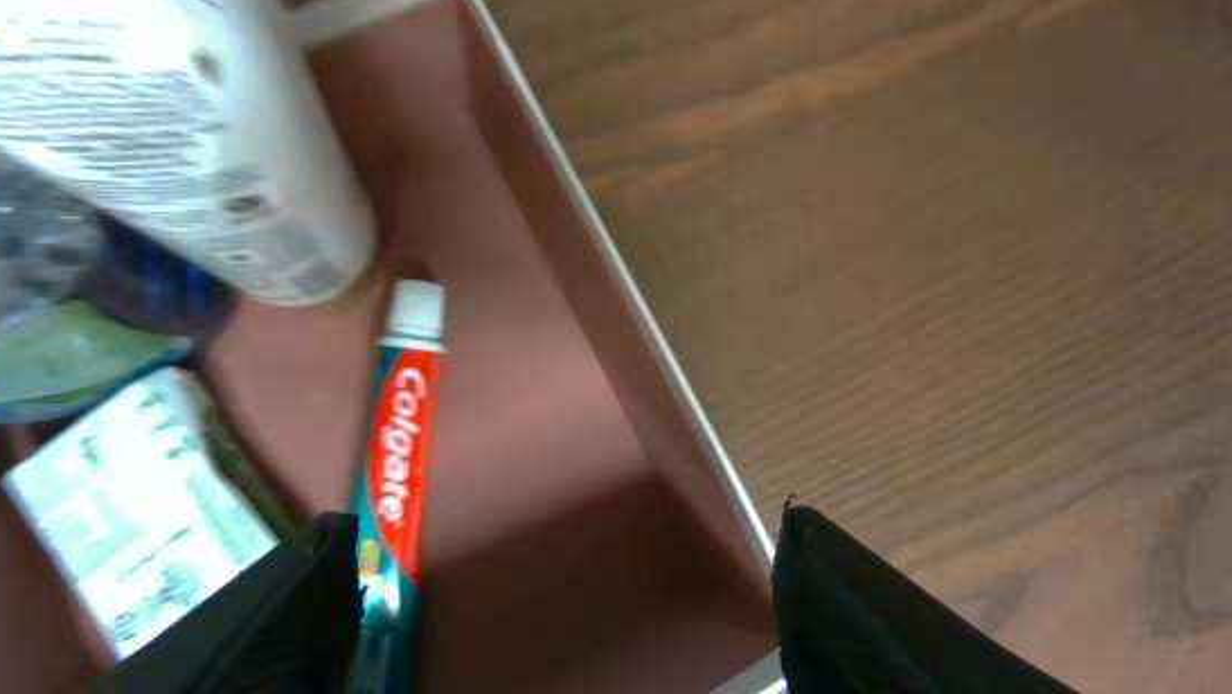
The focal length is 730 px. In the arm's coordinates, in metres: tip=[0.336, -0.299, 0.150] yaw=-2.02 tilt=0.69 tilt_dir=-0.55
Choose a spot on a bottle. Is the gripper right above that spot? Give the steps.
Bottle: at (59, 7)
Going straight down, the gripper lands at: (509, 496)
Gap right in the image ~ -0.066 m
Gap up in the image ~ 0.067 m
Image right, in the arm's axes = (cos(yaw), sin(yaw)) = (cos(-2.02), sin(-2.02)) = (-0.434, -0.901)
Image up, in the arm's axes = (-sin(yaw), cos(yaw)) = (0.901, -0.434)
Move = gap right * image right + gap up * image up = -0.066 * (-0.434, -0.901) + 0.067 * (0.901, -0.434) = (0.089, 0.030) m
New position = tip + move = (0.336, -0.299) + (0.089, 0.030) = (0.425, -0.269) m
Distance to move = sqrt(0.089**2 + 0.030**2) = 0.094 m
Lined up (within 0.02 m)? 0.094 >= 0.02, so no
